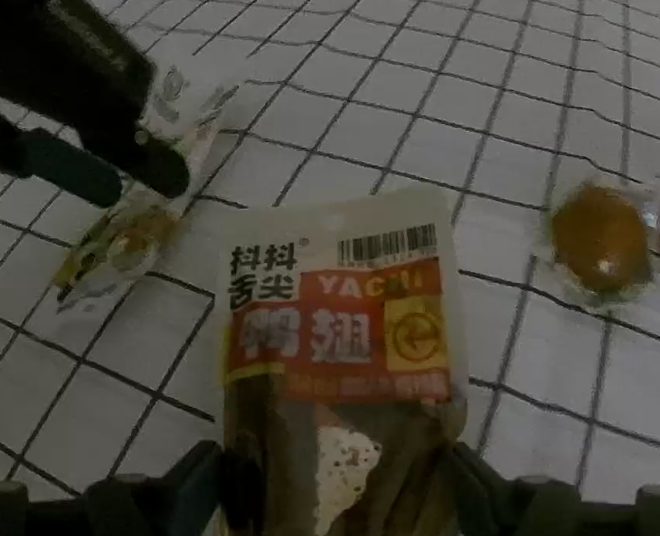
The spot at pixel 469,11 appears at a camera distance of 37 centimetres.
By my estimate, the spot at pixel 140,284 is 23 centimetres from the camera.
The distance between the lens and the spot at pixel 189,325 is 22 centimetres.
Seen from the camera, the spot at pixel 95,423 lies at a depth of 20 centimetres.
The distance from the camera to the spot at pixel 638,360 is 20 centimetres.
The picture puts the spot at pixel 306,158 at a depth of 28 centimetres.
